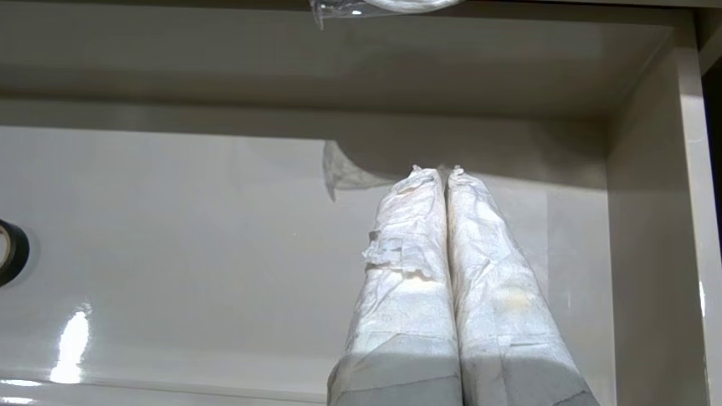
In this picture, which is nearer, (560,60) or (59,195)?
(560,60)

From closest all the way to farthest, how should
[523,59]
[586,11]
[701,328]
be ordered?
1. [701,328]
2. [586,11]
3. [523,59]

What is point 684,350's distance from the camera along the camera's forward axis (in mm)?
277

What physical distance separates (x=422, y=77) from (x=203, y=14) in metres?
0.164

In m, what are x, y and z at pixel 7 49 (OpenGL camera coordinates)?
(-0.283, 0.122, -0.453)

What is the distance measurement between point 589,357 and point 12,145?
51.9 cm

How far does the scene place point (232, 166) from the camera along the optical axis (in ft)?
1.538

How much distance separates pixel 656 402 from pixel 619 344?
0.076 meters

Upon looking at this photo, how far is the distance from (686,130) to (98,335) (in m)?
0.440

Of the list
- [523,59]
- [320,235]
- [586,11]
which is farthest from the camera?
[320,235]

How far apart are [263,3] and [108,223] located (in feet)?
0.751

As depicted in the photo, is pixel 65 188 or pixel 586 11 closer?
pixel 586 11

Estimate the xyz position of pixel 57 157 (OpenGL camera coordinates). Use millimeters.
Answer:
(-263, 38, -486)

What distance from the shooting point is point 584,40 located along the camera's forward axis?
1.165 feet

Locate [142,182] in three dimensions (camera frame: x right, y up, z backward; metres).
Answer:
(-0.184, 0.016, -0.471)

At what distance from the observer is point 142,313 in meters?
0.437

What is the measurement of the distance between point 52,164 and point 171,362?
20.7cm

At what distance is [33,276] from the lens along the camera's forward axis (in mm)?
454

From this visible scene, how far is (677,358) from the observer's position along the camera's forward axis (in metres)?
0.286

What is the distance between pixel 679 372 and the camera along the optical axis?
282 millimetres

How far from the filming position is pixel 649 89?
0.350m

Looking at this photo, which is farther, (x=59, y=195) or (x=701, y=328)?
(x=59, y=195)

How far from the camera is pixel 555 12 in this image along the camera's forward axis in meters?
0.340
